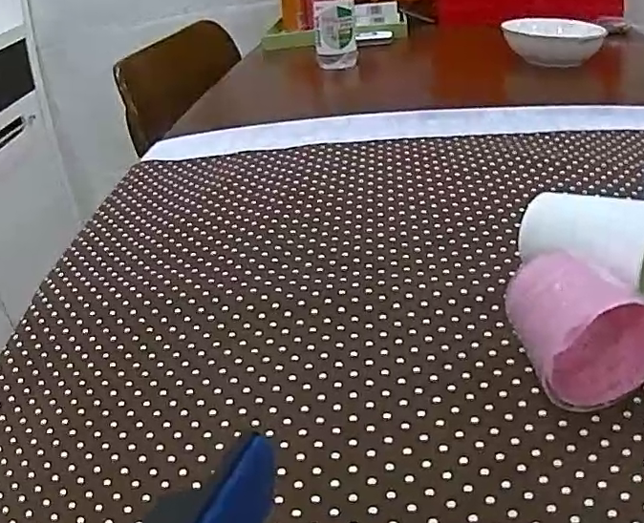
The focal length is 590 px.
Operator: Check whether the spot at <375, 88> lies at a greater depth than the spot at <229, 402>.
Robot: yep
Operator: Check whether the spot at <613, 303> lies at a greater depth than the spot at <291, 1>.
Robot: nope
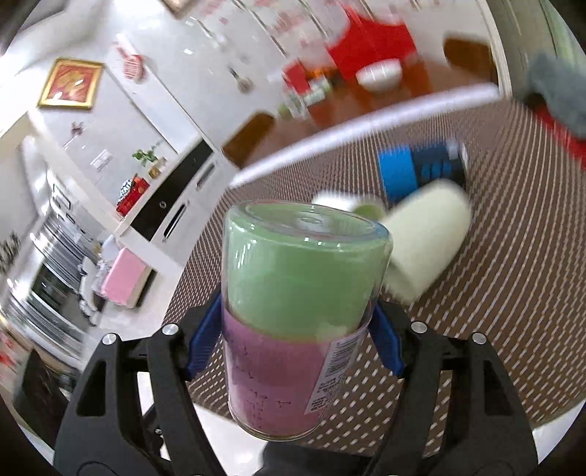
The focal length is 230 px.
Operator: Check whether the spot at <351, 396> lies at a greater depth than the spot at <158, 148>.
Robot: nope
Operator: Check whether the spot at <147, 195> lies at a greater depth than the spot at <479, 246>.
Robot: yep
